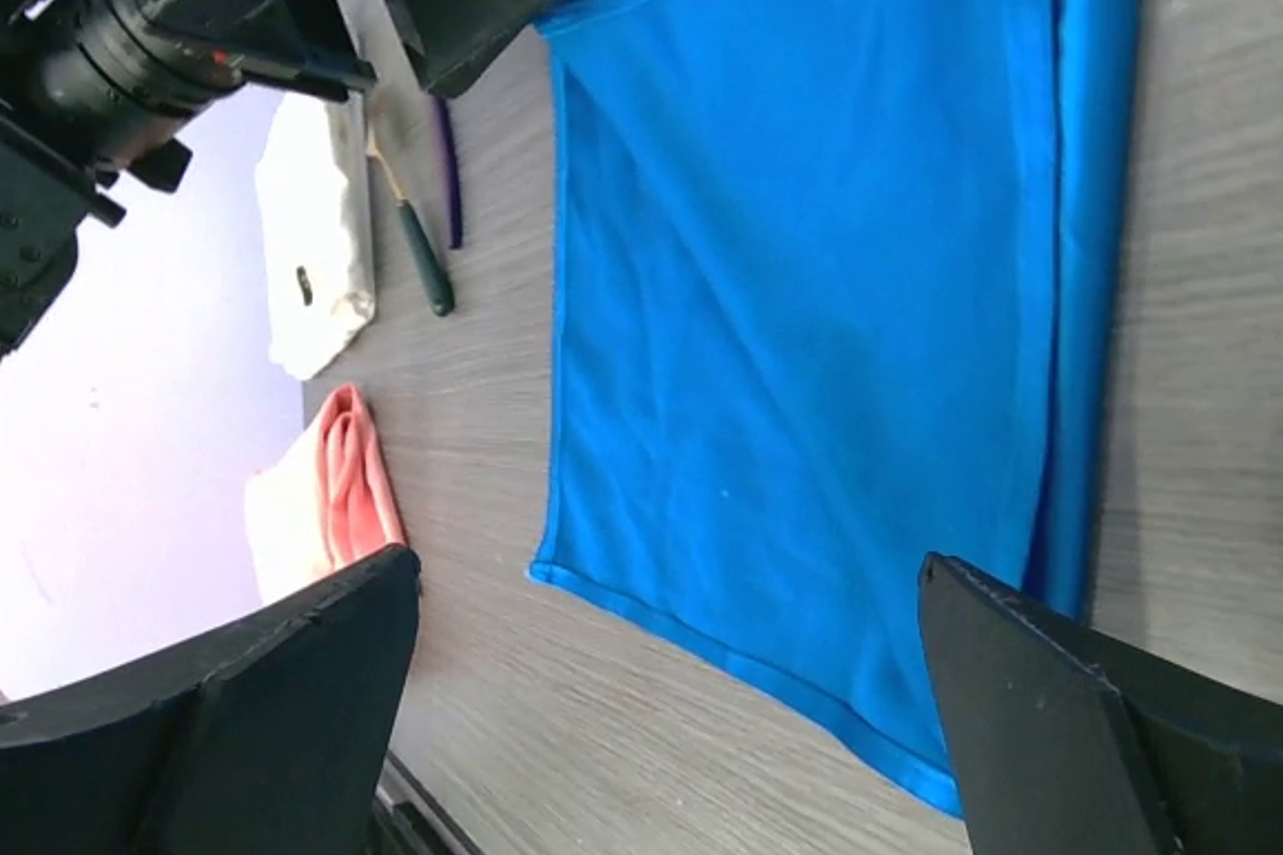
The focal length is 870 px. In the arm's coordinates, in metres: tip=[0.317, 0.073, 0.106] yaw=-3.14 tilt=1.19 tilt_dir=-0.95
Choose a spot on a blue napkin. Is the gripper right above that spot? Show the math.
Blue napkin: pixel (840, 147)
Where the gripper would land: (992, 543)
Error right in the image ≈ -0.047 m
Error up in the image ≈ 0.104 m
Image right, in the arm's axes = (cos(yaw), sin(yaw)) = (cos(-3.14), sin(-3.14)) = (-1.000, -0.002)
Image up, in the arm's axes = (-sin(yaw), cos(yaw)) = (0.002, -1.000)
Move = error right * image right + error up * image up = -0.047 * (-1.000, -0.002) + 0.104 * (0.002, -1.000) = (0.047, -0.104) m
Goal = tip + move = (0.317, 0.073) + (0.047, -0.104) = (0.364, -0.031) m
Length of the move = sqrt(0.047^2 + (-0.104)^2) = 0.114 m
Lined up (within 0.02 m)? 0.114 >= 0.02, so no
